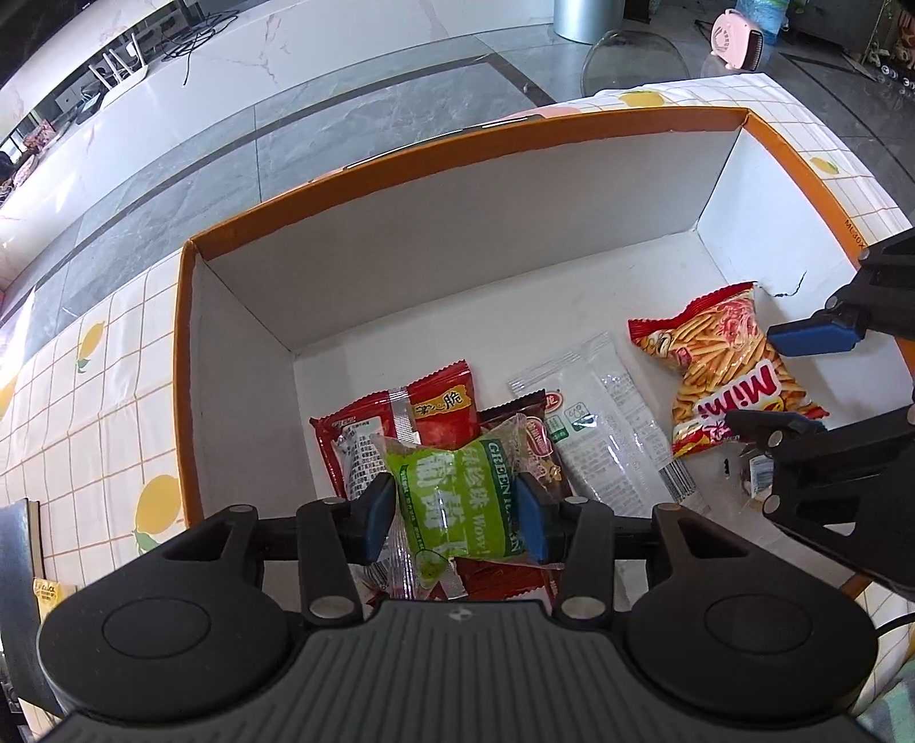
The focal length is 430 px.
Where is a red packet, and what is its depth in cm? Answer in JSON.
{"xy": [434, 411], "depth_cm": 21.1}
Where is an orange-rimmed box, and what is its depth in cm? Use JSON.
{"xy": [241, 229], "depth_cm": 15.1}
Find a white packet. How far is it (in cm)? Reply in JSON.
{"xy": [607, 418], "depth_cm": 21.0}
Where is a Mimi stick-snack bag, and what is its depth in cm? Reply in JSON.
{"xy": [731, 371], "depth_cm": 17.2}
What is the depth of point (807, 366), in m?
0.186
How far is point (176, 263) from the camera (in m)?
0.293
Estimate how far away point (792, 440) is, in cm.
10.7
